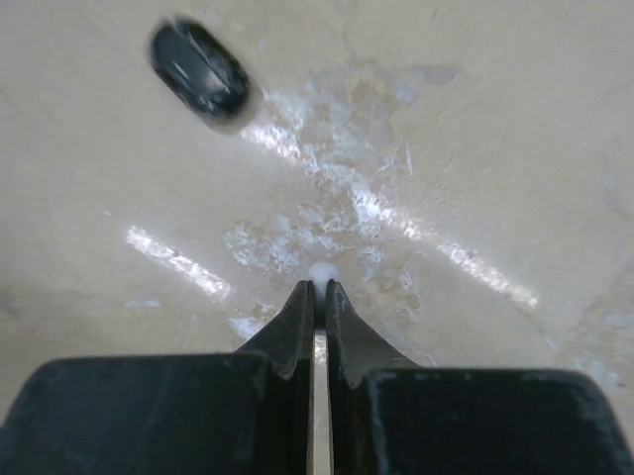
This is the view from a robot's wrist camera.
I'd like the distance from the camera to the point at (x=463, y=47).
22.9 cm
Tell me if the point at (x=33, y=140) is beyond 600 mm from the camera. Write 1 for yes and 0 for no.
0
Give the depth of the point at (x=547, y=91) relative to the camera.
22.5 cm
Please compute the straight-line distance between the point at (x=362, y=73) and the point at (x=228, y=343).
18.2 cm
